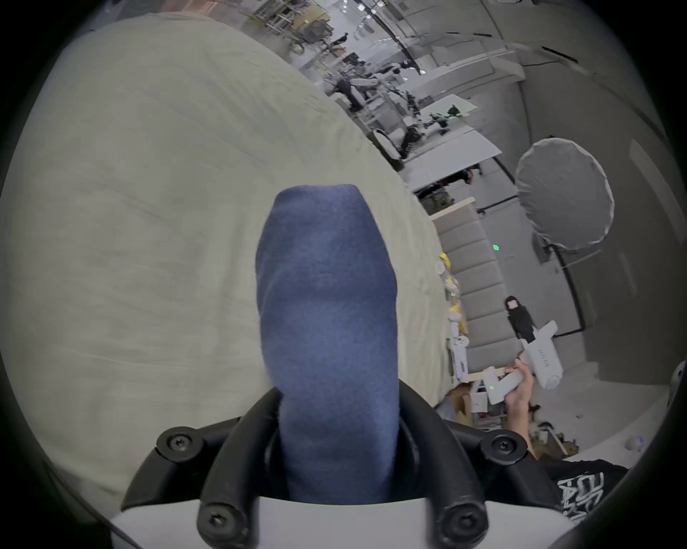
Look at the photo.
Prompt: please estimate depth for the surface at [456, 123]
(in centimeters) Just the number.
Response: 283.3

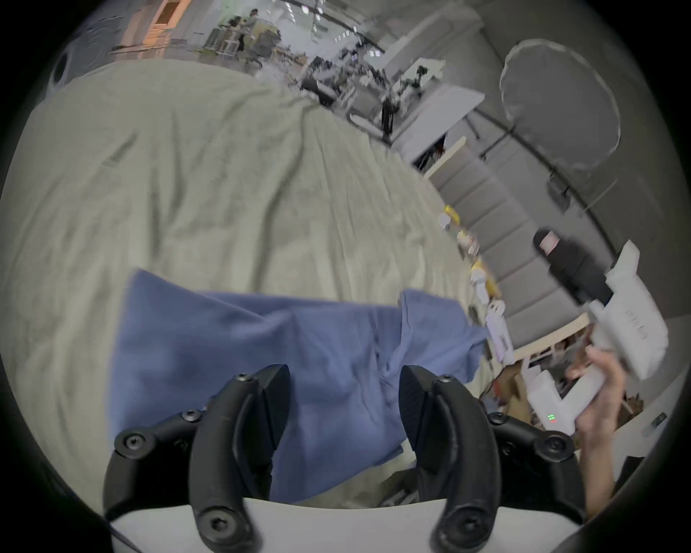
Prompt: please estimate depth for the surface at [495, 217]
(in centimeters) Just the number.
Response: 80.5

